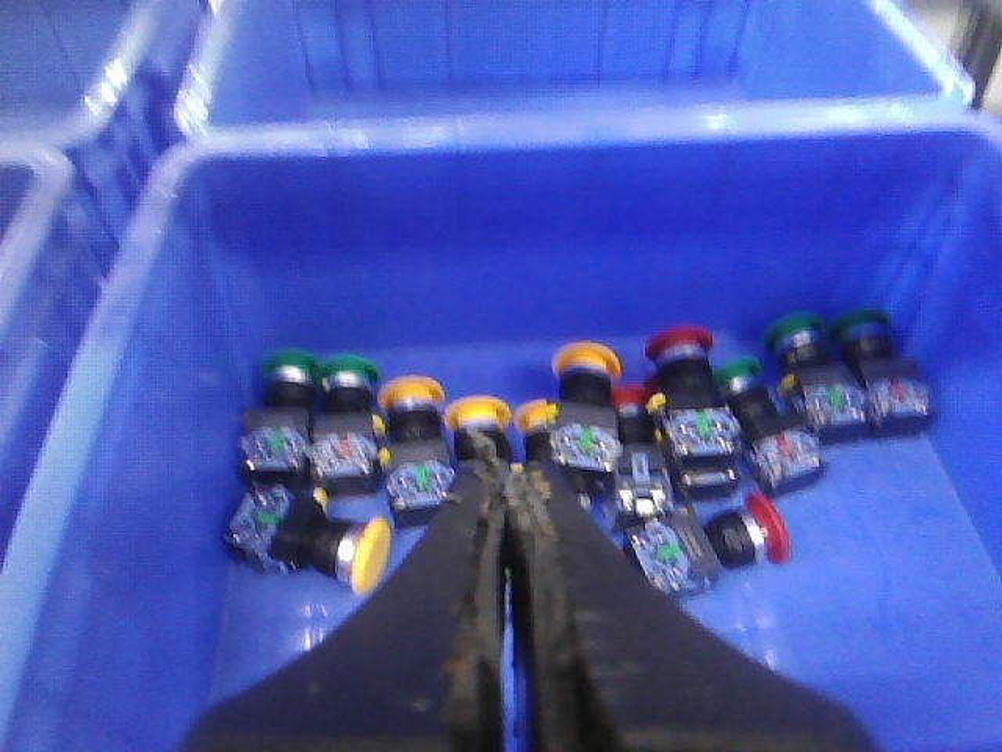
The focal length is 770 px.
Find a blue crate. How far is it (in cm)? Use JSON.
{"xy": [802, 63], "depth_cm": 57.6}
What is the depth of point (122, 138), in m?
0.430
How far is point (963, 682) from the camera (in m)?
0.368
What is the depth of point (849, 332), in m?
0.476
